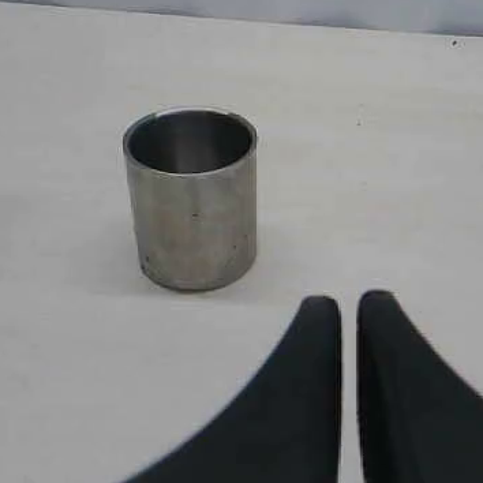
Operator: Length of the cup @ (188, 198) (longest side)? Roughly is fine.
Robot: Approximately 4 inches.
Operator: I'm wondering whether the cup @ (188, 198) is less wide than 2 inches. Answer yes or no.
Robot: No.
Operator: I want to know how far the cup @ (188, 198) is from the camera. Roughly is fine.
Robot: Approximately 13 inches.
